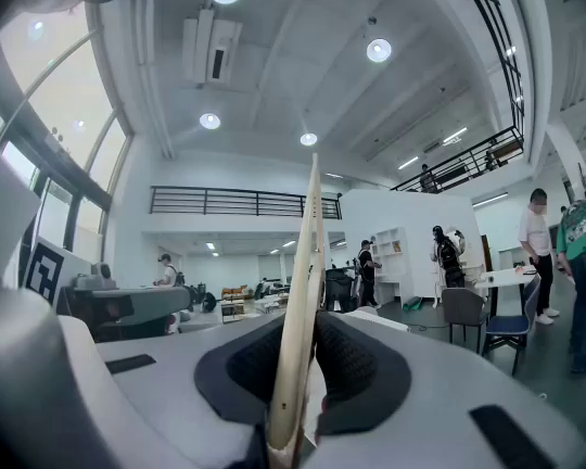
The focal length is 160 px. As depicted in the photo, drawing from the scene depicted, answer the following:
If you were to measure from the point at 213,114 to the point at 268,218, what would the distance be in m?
3.026

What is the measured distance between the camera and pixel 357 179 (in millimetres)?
6540

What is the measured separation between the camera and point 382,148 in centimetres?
596.0

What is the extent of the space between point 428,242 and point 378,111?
4.636m

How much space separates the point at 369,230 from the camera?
438.6cm

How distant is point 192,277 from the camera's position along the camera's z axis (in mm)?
6369

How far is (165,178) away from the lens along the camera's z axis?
3.822m

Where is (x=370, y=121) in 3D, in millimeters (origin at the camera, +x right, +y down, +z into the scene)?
(2732, -4101, 4745)

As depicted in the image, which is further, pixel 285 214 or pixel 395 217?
pixel 285 214

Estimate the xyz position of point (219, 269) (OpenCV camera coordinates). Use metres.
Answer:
(-3.204, 1.543, 6.860)

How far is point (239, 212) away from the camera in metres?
4.382

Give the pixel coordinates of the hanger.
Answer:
(300,295)

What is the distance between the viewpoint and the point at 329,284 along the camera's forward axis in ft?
7.762

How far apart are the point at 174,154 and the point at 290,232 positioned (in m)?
4.103

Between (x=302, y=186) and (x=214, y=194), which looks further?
(x=302, y=186)

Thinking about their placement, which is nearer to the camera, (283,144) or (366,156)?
(283,144)

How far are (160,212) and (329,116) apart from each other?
18.931 feet

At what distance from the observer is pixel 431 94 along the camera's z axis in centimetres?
316.3
